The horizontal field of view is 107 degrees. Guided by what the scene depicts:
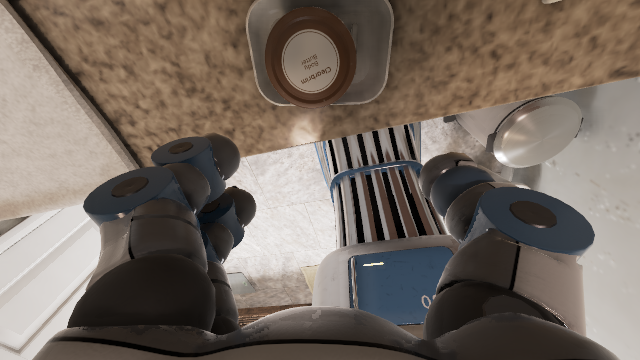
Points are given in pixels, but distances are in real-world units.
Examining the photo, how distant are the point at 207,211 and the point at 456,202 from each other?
10.1 cm

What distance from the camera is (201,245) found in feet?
0.208

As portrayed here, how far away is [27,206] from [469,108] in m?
0.604

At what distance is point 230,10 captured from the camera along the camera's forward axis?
0.703 ft

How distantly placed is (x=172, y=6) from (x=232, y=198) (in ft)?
0.706

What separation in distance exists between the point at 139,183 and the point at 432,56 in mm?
254

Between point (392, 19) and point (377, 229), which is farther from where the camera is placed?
point (377, 229)

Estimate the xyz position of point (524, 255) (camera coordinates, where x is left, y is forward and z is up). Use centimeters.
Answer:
(-4.9, 5.7, -1.8)

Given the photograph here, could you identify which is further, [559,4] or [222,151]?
[559,4]

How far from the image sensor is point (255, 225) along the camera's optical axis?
1628 mm

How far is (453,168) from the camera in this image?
0.309 feet

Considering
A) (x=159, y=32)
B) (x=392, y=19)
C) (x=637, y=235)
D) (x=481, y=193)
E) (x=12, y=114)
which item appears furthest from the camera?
(x=637, y=235)

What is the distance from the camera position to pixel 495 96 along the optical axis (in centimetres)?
24.5

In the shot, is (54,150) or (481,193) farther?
(54,150)

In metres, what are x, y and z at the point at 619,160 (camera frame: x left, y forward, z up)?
(-0.875, 0.694, 0.057)

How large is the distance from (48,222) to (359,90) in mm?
1591

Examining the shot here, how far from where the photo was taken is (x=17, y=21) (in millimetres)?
217

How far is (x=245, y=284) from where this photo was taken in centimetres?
202.5

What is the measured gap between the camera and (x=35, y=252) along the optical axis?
104.6 cm

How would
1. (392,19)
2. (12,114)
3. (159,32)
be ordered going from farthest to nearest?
(12,114), (159,32), (392,19)

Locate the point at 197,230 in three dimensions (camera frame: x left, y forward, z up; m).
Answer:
(0.036, 0.069, -0.015)

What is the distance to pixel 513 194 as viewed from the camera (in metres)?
0.076
